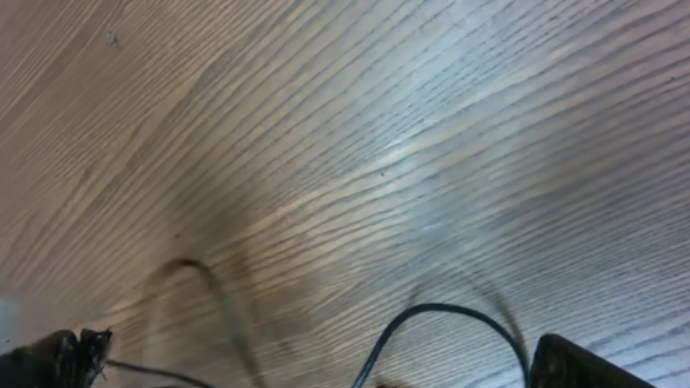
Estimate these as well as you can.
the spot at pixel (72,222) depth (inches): 16
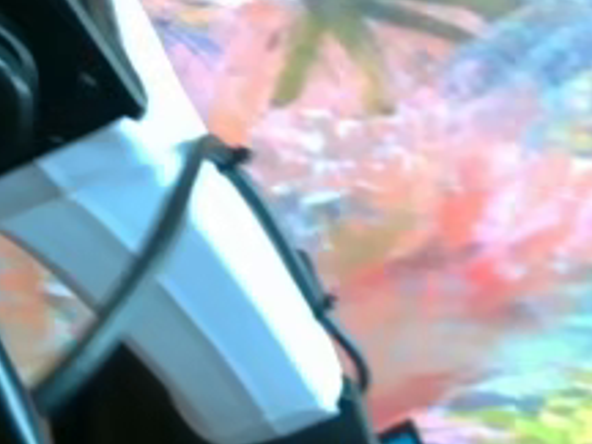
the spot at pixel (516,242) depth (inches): 55
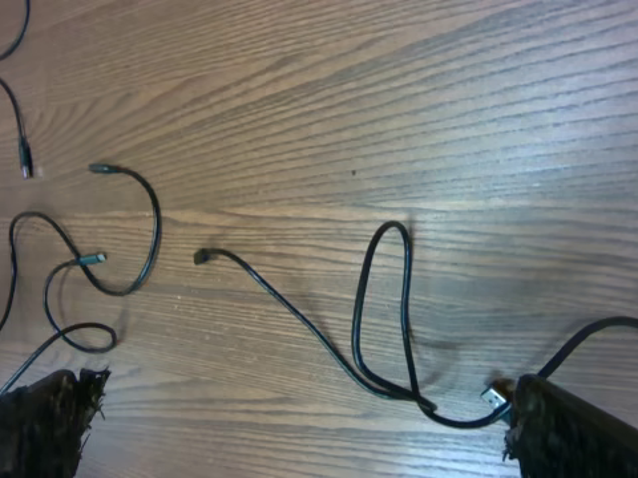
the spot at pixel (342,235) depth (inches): 13
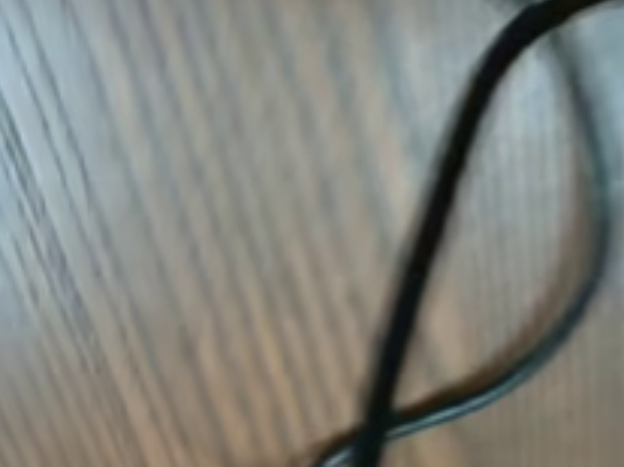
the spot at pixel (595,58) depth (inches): 7
